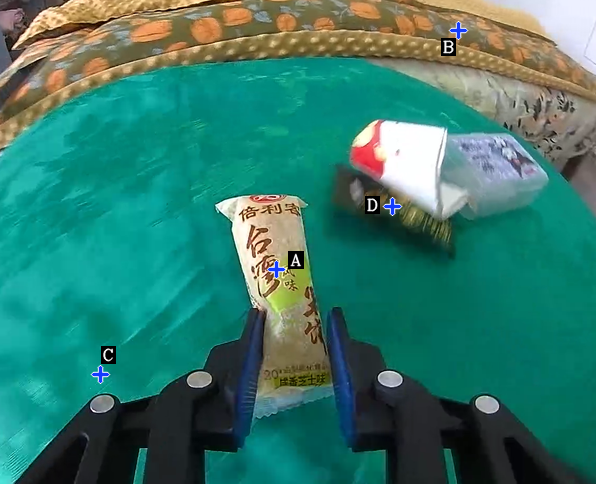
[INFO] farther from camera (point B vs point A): point B
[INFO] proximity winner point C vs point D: point C
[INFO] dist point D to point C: 17.9 cm
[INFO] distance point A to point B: 55.5 cm
